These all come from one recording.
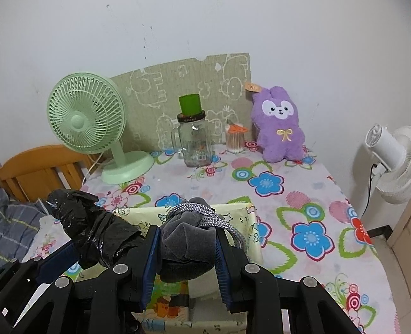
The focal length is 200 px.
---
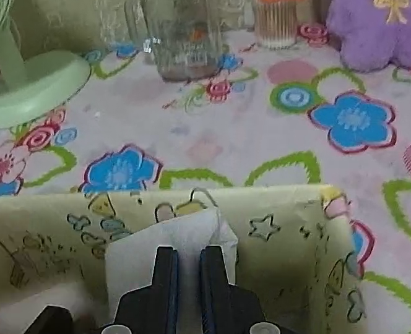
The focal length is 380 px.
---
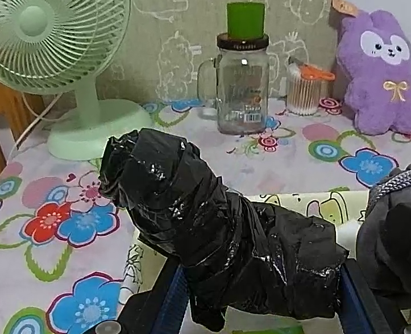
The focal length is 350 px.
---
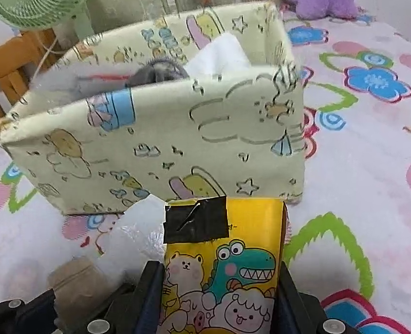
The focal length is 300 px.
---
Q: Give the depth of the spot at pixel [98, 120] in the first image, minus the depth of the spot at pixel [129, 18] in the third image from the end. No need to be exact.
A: -0.14 m.
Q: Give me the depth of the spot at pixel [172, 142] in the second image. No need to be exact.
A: ~0.35 m.
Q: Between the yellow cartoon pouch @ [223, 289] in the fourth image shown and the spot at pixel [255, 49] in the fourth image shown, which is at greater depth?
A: The spot at pixel [255, 49] in the fourth image shown.
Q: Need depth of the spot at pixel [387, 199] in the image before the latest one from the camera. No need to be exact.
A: ~0.13 m.
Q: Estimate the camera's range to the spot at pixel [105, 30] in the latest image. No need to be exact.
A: ~0.65 m.
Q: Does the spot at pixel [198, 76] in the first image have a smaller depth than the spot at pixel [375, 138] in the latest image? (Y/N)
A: N.
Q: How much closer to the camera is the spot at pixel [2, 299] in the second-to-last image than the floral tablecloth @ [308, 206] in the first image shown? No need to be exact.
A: 0.06 m.
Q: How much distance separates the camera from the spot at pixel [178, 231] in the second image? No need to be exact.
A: ~0.14 m.
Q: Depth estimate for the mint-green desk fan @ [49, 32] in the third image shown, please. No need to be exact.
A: ~0.34 m.
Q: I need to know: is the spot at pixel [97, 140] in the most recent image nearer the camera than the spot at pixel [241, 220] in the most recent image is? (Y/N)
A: N.
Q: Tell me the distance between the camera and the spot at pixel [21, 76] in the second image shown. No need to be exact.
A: ~0.45 m.
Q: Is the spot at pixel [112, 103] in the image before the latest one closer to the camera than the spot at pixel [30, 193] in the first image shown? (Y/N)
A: Y.
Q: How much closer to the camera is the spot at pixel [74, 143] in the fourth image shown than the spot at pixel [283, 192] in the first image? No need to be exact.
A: 0.23 m.
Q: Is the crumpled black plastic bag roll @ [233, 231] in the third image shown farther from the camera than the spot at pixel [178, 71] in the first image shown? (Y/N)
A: N.
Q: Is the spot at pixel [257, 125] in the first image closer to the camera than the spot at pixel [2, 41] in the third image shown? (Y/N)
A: N.
